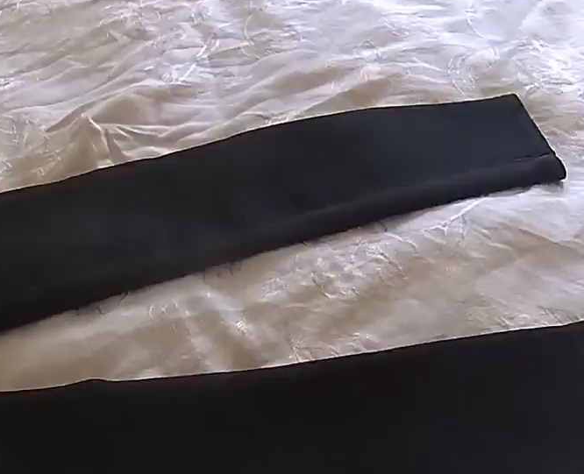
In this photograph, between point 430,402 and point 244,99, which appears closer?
point 430,402

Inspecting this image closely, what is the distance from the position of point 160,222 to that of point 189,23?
279 millimetres

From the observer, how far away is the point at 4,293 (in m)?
0.411

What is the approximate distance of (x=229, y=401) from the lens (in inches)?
13.82

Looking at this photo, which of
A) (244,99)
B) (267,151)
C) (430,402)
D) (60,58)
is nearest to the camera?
(430,402)

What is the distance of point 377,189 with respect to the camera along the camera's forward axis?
45.1 centimetres

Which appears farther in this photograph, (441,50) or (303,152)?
(441,50)

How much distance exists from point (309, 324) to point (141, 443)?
12.2 cm

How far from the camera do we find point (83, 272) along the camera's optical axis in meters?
0.419

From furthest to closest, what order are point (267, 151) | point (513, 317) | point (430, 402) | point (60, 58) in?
1. point (60, 58)
2. point (267, 151)
3. point (513, 317)
4. point (430, 402)

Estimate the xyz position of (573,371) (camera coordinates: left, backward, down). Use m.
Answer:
(-0.161, -0.342, 0.069)

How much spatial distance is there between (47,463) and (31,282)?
13.5 centimetres

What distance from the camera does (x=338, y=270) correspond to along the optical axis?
0.410 meters

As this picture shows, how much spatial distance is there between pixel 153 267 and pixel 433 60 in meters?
0.307

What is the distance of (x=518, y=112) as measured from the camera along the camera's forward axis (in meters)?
0.500

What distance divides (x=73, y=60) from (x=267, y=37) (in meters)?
0.194

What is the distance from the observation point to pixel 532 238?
413 millimetres

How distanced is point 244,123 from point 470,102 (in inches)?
7.17

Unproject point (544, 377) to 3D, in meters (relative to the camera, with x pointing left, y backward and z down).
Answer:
(-0.143, -0.343, 0.073)

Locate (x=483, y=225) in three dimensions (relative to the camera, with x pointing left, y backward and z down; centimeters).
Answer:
(-12.6, -41.9, -1.1)

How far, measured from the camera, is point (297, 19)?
2.004 feet

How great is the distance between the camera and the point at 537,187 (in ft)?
1.477

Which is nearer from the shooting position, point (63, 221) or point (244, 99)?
point (63, 221)
